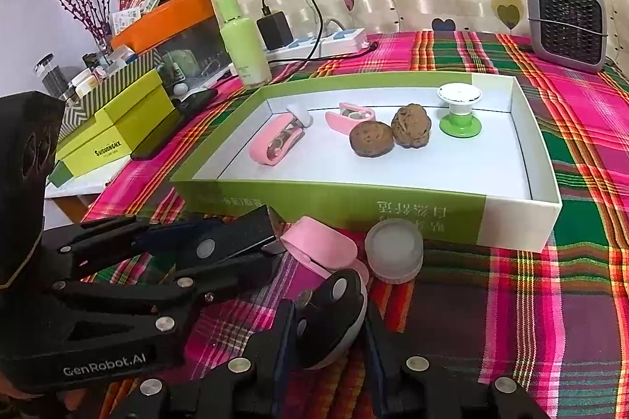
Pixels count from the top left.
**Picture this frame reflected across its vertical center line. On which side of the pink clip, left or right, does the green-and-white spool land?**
left

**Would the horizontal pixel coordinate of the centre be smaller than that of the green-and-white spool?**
yes

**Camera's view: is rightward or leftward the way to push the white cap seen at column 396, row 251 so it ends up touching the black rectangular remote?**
leftward

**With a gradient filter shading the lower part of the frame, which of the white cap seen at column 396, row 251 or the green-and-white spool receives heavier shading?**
the white cap

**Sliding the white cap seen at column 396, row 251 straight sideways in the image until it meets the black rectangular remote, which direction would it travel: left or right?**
left

